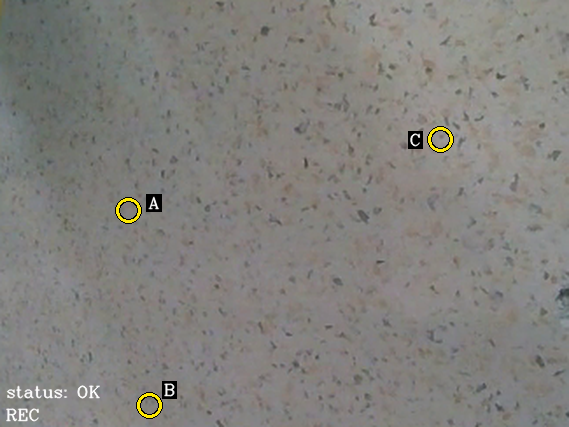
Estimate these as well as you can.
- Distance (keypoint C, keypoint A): 162mm
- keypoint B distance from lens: 325mm
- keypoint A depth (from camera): 314mm
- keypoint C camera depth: 203mm
